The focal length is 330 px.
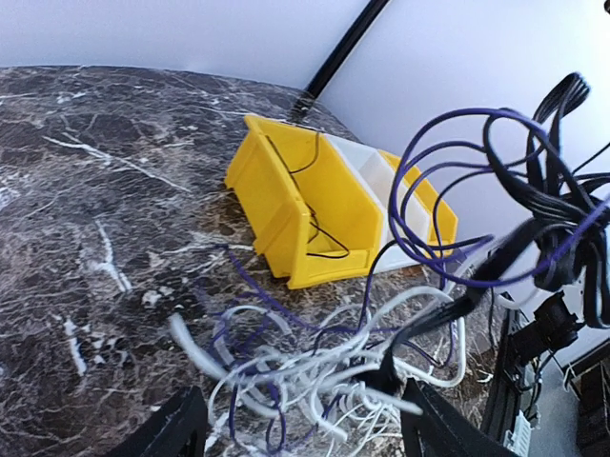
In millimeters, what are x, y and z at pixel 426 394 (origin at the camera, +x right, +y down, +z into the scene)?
(36, 46, 78)

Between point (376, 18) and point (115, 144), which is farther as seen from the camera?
point (376, 18)

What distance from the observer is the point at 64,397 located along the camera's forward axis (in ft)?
0.469

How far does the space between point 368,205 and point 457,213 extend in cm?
46.7

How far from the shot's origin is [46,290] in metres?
0.176

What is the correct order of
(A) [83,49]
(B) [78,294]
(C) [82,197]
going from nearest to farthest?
1. (B) [78,294]
2. (C) [82,197]
3. (A) [83,49]

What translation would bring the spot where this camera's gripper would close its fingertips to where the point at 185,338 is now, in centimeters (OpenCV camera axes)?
(-8.3, 2.4, 12.6)

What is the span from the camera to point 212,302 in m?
0.252

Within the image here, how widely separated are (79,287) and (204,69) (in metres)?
0.512

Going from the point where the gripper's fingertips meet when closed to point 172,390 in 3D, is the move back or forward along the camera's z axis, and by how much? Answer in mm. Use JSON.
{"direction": "forward", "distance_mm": 95}

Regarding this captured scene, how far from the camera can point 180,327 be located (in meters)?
0.222

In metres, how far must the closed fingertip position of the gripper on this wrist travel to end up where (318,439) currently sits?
0.164

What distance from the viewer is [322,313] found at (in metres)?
0.310

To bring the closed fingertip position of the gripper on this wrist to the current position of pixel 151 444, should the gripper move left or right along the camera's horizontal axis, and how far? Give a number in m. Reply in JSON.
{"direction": "left", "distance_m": 0.036}

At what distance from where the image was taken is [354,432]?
23.5 cm

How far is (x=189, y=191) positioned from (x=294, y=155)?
0.450 ft

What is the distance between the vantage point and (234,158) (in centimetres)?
34.5

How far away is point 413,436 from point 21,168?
1.090 ft

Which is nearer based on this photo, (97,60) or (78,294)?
(78,294)

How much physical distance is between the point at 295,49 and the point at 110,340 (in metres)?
0.712

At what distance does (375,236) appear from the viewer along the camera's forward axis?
34.1 centimetres

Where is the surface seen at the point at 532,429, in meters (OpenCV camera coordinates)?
(0.379, 0.322, 0.361)

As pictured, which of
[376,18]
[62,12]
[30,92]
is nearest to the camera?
[30,92]

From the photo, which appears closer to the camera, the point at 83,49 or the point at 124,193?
the point at 124,193

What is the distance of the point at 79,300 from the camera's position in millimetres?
189

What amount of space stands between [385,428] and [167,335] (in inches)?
8.13

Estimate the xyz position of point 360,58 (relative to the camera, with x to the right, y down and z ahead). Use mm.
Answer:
(167, -448, 765)
